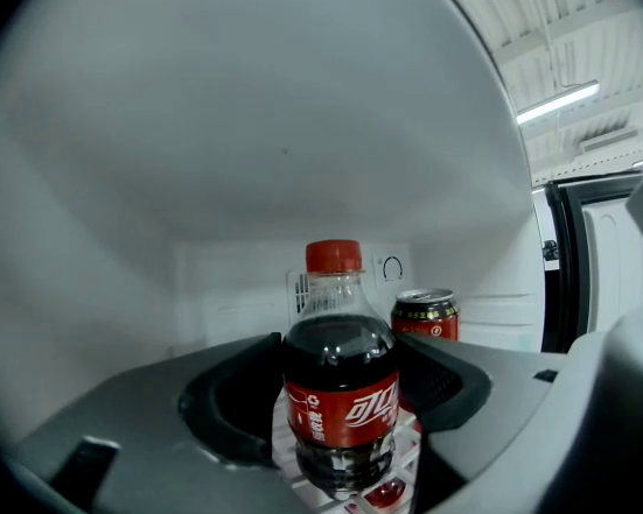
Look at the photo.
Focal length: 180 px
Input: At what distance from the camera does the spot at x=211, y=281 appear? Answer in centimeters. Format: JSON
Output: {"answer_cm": 16.3}
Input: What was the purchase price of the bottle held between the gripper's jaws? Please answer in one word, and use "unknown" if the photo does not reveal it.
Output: Unknown
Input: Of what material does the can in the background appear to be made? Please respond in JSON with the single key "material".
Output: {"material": "metal"}
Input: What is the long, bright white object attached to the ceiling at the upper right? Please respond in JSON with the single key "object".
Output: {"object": "light fixture"}
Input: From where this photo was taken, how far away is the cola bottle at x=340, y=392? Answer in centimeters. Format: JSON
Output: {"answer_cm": 8.8}
